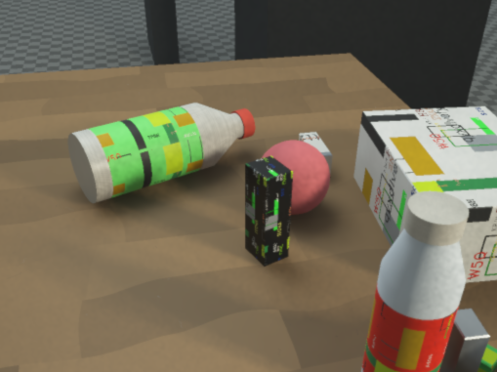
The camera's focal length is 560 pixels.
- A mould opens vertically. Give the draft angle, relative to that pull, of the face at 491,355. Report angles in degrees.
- 89 deg
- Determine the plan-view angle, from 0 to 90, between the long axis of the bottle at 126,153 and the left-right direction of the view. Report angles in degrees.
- 34 deg
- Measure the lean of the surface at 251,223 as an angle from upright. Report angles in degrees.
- 0 deg
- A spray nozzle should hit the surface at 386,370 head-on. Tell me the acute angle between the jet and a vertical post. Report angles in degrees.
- 90 deg
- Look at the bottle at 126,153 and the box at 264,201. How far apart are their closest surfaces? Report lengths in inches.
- 4 in
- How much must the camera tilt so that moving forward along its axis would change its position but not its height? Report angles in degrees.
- 32 deg
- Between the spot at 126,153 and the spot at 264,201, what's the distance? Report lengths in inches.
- 6 in
